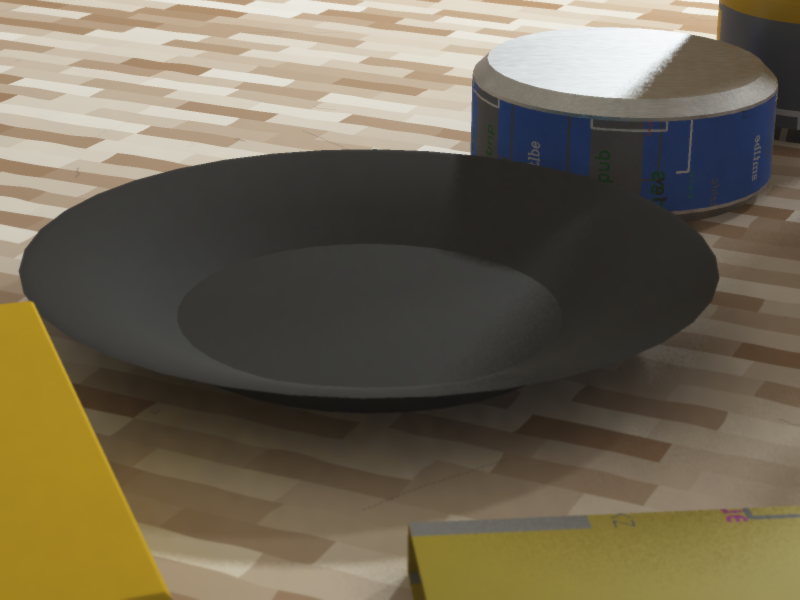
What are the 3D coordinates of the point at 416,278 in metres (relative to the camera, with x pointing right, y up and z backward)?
(0.004, 0.005, -0.469)

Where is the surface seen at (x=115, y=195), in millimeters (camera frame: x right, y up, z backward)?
(-71, 26, -481)

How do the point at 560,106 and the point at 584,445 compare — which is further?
the point at 560,106

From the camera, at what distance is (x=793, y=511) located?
34.5 cm

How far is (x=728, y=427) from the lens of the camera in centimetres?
40.2

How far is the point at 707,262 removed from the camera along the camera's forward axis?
1.445 ft

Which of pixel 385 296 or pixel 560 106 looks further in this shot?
pixel 560 106

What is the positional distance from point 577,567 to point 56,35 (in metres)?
0.431

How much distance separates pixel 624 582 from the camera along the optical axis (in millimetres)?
321

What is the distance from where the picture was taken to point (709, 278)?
431 mm

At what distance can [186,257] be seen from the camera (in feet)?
1.544

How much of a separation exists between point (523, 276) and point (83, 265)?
4.17 inches

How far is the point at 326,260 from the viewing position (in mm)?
479

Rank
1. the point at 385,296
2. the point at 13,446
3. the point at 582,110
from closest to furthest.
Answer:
the point at 13,446, the point at 385,296, the point at 582,110

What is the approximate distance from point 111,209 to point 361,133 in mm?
135

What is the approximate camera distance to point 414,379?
413 mm

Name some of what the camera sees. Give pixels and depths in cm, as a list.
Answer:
- plate (369, 276): 46.9 cm

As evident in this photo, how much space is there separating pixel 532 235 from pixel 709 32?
0.856 ft
